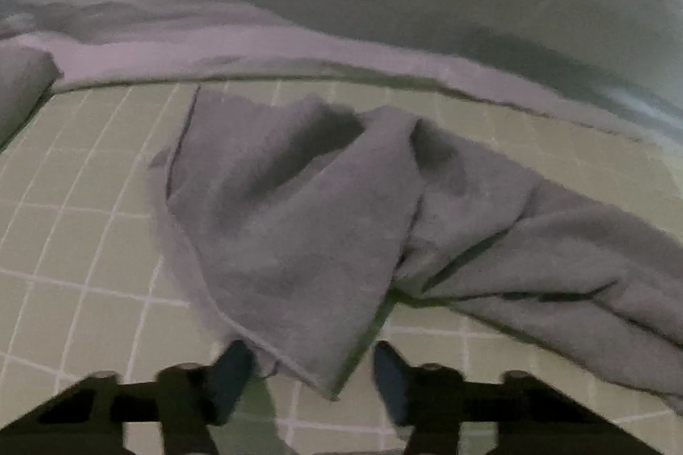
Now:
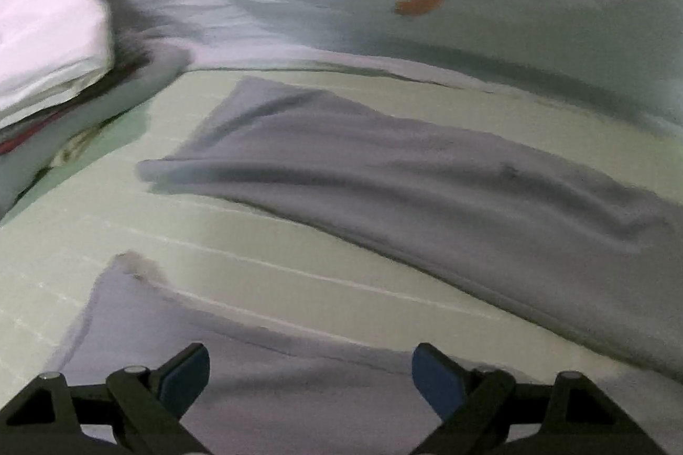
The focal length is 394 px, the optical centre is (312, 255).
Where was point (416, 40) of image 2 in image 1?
[489, 28]
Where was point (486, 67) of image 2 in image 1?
[584, 82]
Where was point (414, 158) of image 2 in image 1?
[579, 311]
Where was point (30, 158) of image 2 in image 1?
out of view
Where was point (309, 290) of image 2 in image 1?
out of view
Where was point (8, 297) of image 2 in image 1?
out of view
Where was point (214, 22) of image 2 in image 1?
out of view
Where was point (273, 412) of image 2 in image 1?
out of view
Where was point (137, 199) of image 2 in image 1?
out of view
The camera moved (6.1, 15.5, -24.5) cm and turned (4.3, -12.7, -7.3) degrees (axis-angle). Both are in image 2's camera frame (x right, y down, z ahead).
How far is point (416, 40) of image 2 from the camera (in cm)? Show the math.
In image 1: (489, 28)
Lens distortion: too large to triangulate
Depth by eye ≈ 45.3 cm
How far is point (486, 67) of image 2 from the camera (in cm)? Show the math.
In image 1: (584, 82)
Lens distortion: too large to triangulate
Depth by eye ≈ 44.3 cm
